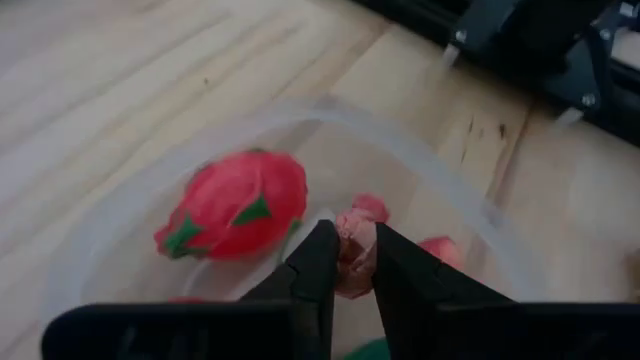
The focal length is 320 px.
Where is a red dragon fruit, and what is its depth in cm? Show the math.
Location: (238, 211)
Edge pixels: (160, 229), (305, 184)
Size in the image = sqrt((305 - 160)^2 + (229 - 184)^2) = 152 px
Real size: about 6.8 cm
Depth = focal length * real size / size in the image = 320 * 6.8 / 152 = 14.3 cm
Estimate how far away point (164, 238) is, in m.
0.14
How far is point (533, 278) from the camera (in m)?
0.19
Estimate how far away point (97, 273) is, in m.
0.16
